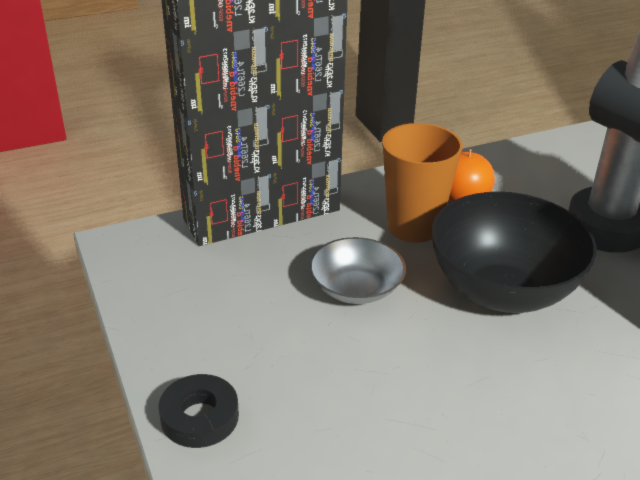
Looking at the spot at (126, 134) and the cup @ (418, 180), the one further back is the spot at (126, 134).
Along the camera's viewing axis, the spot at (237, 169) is 0.921 metres out.
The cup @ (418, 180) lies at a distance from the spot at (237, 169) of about 0.198 metres.
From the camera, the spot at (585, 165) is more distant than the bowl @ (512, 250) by 0.171 metres.
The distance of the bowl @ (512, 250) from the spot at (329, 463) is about 0.354 metres.
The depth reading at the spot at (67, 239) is 2.412 metres.
